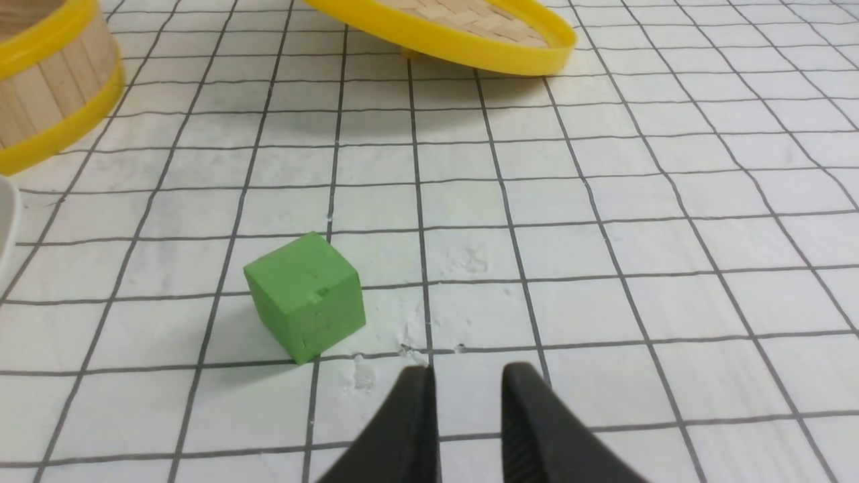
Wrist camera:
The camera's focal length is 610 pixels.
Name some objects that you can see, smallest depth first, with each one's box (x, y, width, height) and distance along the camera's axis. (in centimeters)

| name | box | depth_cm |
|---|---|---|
| green cube | [244, 233, 122, 131] | 23.6 |
| white plastic object | [0, 176, 21, 102] | 28.6 |
| yellow wooden round container | [0, 0, 125, 175] | 34.8 |

